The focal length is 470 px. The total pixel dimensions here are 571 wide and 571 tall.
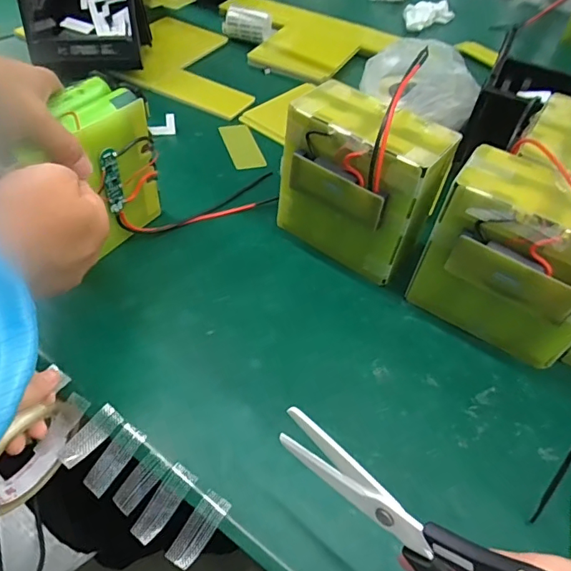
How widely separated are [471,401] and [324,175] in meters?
0.23

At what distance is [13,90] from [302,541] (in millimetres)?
357

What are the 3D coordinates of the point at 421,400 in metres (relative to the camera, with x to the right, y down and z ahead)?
(0.113, 0.096, 0.392)

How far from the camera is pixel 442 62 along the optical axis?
2.188 ft

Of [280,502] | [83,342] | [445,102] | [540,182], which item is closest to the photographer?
[280,502]

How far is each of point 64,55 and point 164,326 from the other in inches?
18.44

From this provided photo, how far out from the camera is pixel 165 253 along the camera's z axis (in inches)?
18.57

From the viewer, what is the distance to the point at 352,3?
1.02 meters

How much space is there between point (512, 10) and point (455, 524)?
1.07 meters

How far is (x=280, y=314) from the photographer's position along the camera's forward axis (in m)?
0.44

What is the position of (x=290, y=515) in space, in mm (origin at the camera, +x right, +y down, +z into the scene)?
(3, 158, 325)

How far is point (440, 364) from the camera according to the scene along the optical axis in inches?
16.40

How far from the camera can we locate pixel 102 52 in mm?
652

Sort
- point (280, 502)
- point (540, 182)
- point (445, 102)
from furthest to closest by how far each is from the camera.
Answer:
point (445, 102)
point (540, 182)
point (280, 502)

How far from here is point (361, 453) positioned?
14.29 inches

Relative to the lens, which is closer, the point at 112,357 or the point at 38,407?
the point at 38,407

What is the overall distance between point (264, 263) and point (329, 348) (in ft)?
0.37

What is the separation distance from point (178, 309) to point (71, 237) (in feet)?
0.50

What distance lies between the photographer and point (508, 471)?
14.25 inches

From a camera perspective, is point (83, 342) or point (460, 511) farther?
point (83, 342)

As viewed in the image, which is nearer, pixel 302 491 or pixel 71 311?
pixel 302 491

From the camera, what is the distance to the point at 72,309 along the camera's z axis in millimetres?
418

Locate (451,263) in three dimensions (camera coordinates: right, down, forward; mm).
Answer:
(137, -18, 389)
